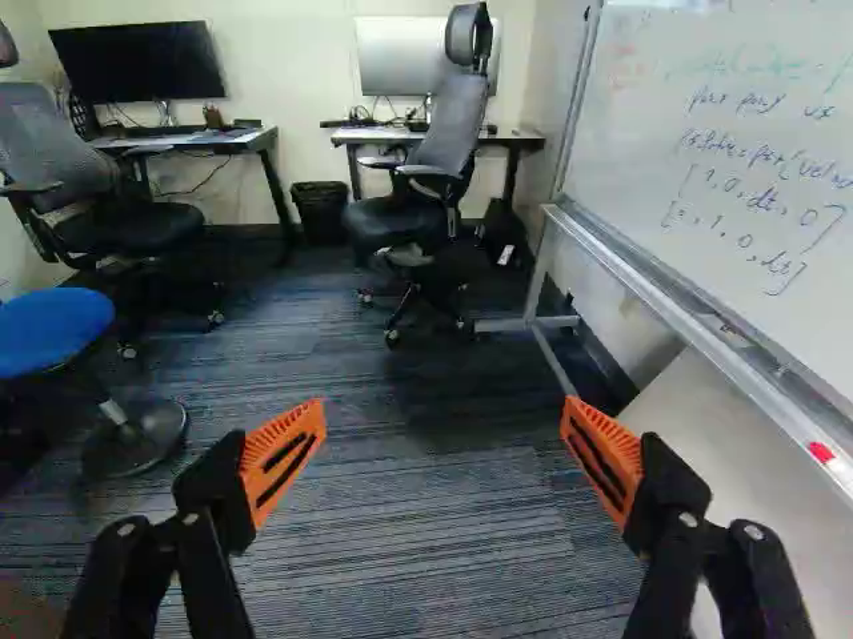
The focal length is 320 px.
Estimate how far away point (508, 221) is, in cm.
218.9
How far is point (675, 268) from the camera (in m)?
0.694
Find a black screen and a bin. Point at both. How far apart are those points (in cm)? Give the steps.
Black screen: at (140, 64), depth: about 165.8 cm
Bin: at (320, 211), depth: about 223.0 cm
Offset across the image: about 99.1 cm
Depth offset = 223.0 - 165.8 = 57.2 cm
Total distance = sqrt(offset across the image^2 + depth offset^2) = sqrt(99.1^2 + 57.2^2) = 114.4 cm
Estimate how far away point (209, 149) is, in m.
1.621
